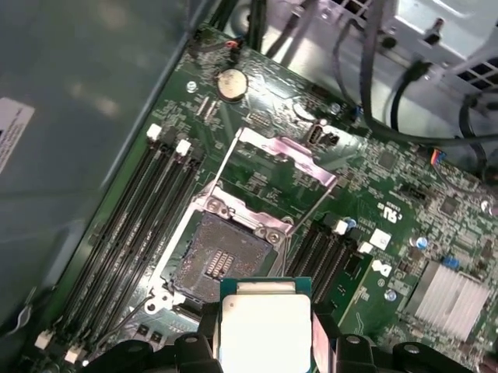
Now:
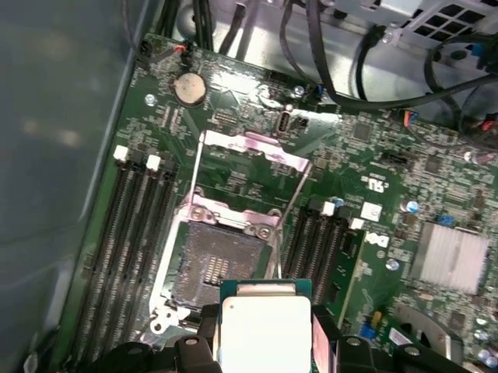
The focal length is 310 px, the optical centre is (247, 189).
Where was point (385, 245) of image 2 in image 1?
[387, 275]
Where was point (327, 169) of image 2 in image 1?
[346, 188]
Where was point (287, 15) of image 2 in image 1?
[344, 34]
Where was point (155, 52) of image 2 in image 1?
[205, 42]
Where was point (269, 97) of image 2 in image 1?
[305, 108]
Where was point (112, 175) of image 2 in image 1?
[140, 151]
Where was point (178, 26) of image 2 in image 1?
[231, 23]
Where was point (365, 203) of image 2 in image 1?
[376, 230]
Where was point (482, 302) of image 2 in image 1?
[470, 351]
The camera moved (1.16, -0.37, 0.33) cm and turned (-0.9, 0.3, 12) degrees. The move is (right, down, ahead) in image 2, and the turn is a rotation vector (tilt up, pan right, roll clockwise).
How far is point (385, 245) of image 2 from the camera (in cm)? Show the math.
Same point in image 1: (387, 275)
Lens distortion: small
With the camera's turn undone = (387, 275) rotated by (0.9, -0.3, -12) degrees = (399, 239)
Parallax in x = 399 - 385 = 14 px
Pixels from centre = 399 - 247 = 152 px
Depth = (focal length * move right - pixels from centre * move ahead) / parallax = (310 * 1.16 - 152 * 0.33) / 14 = (359.6 - 50.16) / 14 = 309.44 / 14 = 22.1 cm
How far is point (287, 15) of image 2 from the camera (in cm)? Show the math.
Same point in image 1: (344, 34)
Lens distortion: small
With the camera's turn undone = (344, 34) rotated by (0.9, -0.3, -12) degrees = (308, 11)
Parallax in x = 308 - 287 = 21 px
Pixels from centre = 308 - 247 = 61 px
Depth = (focal length * move right - pixels from centre * move ahead) / parallax = (310 * 1.16 - 61 * 0.33) / 21 = (359.6 - 20.13) / 21 = 339.47 / 21 = 16.2 cm
